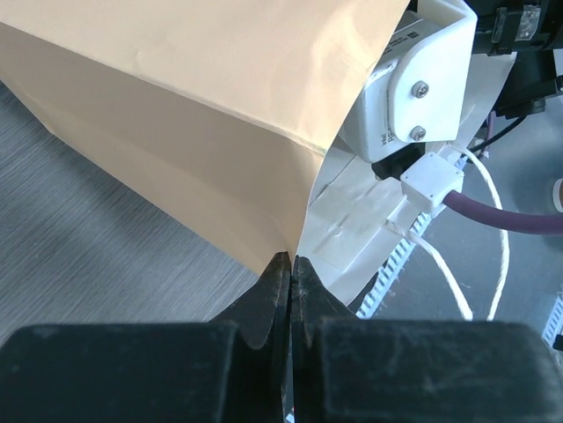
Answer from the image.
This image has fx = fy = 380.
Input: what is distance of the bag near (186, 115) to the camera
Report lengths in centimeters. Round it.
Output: About 12cm.
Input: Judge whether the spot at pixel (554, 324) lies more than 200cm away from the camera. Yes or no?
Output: no
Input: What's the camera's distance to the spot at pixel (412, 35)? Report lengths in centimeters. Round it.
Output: About 13cm from the camera.
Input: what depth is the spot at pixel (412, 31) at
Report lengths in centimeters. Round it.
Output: 13cm or so.
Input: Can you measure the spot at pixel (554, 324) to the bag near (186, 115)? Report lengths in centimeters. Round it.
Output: Best guess: 77cm.
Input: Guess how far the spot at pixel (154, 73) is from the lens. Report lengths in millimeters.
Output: Close to 120mm.
